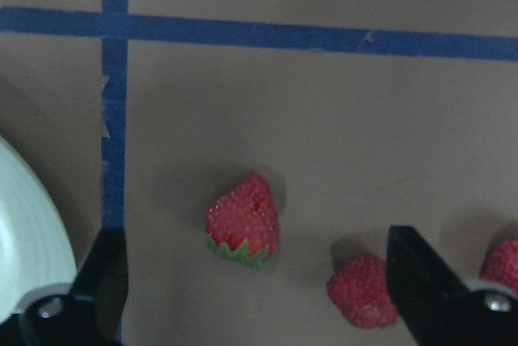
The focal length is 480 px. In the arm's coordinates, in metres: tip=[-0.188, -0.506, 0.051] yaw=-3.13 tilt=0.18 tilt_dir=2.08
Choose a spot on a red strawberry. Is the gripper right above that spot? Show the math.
Red strawberry: at (241, 221)
Spot straight below the gripper: (242, 184)
Error right in the image ≈ -0.001 m
Error up in the image ≈ -0.010 m
Image right, in the arm's axes = (cos(yaw), sin(yaw)) = (cos(-3.13), sin(-3.13)) = (-1.000, -0.012)
Image up, in the arm's axes = (-sin(yaw), cos(yaw)) = (0.012, -1.000)
Move = error right * image right + error up * image up = -0.001 * (-1.000, -0.012) + (-0.010) * (0.012, -1.000) = (0.001, 0.010) m
New position = tip + move = (-0.188, -0.506) + (0.001, 0.010) = (-0.187, -0.496) m
Length of the move = sqrt(0.001^2 + 0.010^2) = 0.010 m
Lined up (within 0.02 m)? 0.010 < 0.02, so yes
